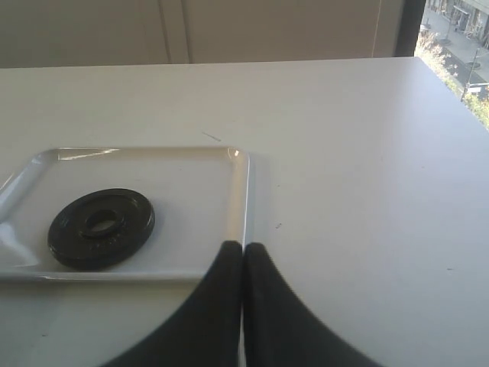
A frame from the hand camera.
Taking x to grow rightward, would the offset dx = x_object - x_centre for the black disc be negative or positive? Answer: Negative
To slide the black disc toward the centre of the photo, which side of it should I push, right or left? Answer: Left
